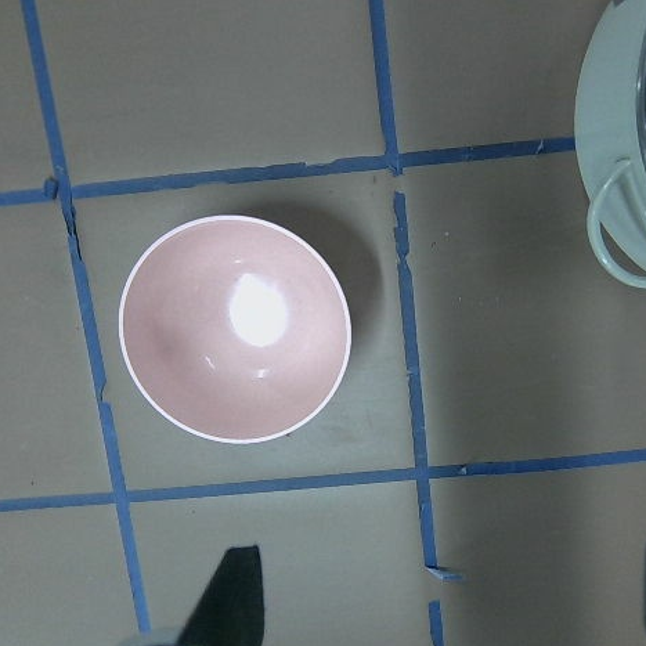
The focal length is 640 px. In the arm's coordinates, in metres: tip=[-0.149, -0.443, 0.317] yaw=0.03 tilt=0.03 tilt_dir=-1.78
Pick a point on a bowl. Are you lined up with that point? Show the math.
Bowl: pixel (237, 331)
Going straight down, the gripper lands at: (422, 346)
Error right in the picture ~ -0.137 m
Error up in the picture ~ 0.015 m
Picture right, in the arm's axes = (cos(yaw), sin(yaw)) = (cos(0.03), sin(0.03)) = (1.000, 0.030)
Picture up, in the arm's axes = (-sin(yaw), cos(yaw)) = (-0.030, 1.000)
Move = error right * picture right + error up * picture up = -0.137 * (1.000, 0.030) + 0.015 * (-0.030, 1.000) = (-0.137, 0.011) m
Goal = tip + move = (-0.149, -0.443) + (-0.137, 0.011) = (-0.286, -0.432) m
Distance to move = sqrt((-0.137)**2 + 0.011**2) = 0.137 m
Lined up (within 0.02 m)? 0.137 >= 0.02, so no
